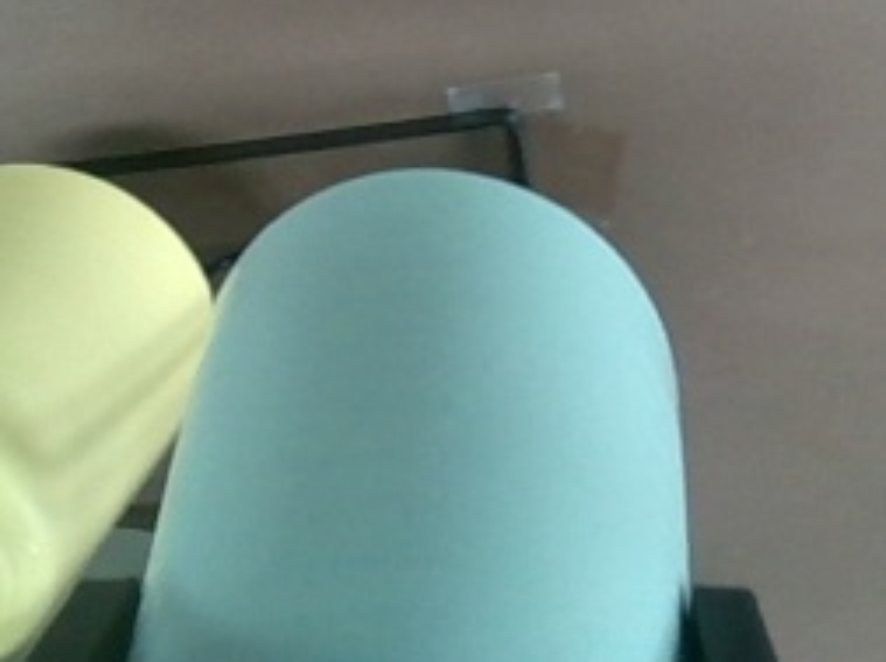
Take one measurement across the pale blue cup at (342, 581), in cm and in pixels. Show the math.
True span ≈ 5.6 cm
Opposite edges: (148, 581), (684, 581)
Apparent span = 684 − 148 = 536 px
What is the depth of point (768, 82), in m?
0.36
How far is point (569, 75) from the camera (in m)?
0.36
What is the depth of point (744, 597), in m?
0.15
